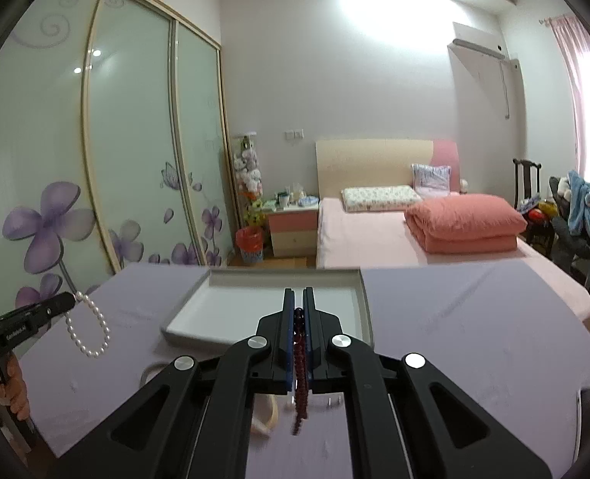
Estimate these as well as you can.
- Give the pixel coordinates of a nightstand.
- 293,232
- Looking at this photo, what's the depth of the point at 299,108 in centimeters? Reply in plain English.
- The camera is separated from the point at 299,108 by 205 centimetres.
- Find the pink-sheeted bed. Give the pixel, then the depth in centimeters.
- 375,232, 147 centimetres
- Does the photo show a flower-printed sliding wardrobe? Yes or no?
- yes
